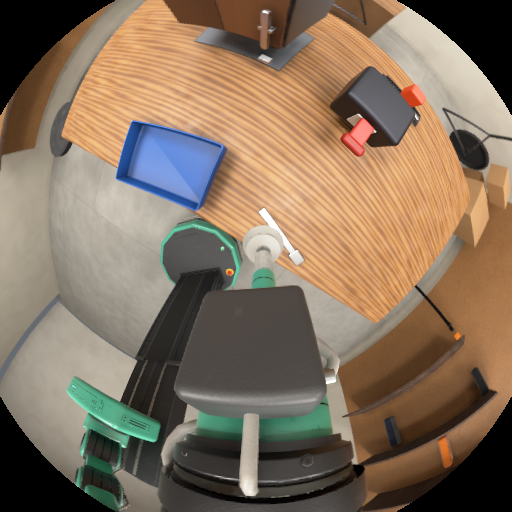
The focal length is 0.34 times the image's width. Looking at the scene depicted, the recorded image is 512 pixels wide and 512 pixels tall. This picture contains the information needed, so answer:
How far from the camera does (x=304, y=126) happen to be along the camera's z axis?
32.2cm

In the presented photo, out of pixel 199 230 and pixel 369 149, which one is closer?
pixel 369 149

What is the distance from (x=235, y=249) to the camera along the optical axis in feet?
3.394

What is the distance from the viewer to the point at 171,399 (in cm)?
38.2

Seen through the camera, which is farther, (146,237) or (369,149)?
(146,237)

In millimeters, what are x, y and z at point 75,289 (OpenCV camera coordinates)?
(-2777, 515, 1643)

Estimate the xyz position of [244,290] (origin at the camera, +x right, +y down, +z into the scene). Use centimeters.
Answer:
(-0.4, 1.0, 5.3)

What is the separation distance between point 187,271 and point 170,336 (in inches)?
20.94

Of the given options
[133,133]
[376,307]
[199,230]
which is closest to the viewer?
[133,133]

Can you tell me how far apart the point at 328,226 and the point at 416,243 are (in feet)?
1.276

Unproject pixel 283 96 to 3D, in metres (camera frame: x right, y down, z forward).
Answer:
(0.064, -0.371, 0.286)

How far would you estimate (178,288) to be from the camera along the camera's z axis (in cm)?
96.3

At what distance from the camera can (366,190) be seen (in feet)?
1.262

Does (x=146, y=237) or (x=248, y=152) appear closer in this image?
(x=248, y=152)

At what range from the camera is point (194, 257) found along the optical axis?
41.31 inches

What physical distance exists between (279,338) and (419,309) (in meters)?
2.316

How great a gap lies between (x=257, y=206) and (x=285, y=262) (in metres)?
0.176

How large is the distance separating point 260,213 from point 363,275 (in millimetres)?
398

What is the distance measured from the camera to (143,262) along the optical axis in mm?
1369

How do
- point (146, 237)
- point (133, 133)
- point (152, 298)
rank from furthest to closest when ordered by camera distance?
point (152, 298) > point (146, 237) > point (133, 133)

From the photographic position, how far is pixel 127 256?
134.4cm

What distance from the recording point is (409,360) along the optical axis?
1.105 m

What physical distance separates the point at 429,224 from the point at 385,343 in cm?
182.7
